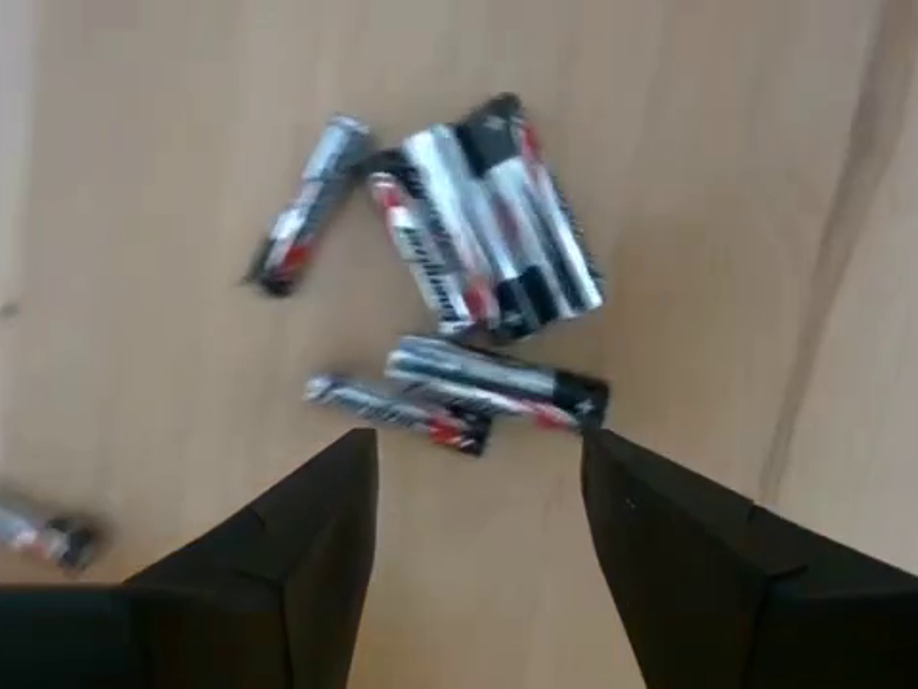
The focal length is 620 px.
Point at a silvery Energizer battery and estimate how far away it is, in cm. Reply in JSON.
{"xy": [284, 255], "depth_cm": 14.4}
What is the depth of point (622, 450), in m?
0.095
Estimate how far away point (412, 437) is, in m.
0.152
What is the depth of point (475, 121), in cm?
13.3
